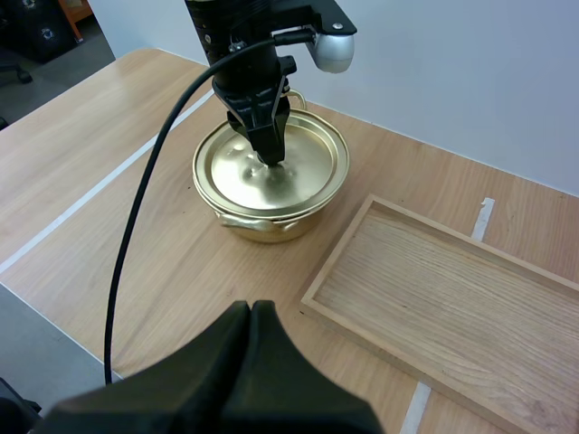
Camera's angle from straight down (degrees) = 36
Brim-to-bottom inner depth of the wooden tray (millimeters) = 16
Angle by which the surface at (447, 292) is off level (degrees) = 1
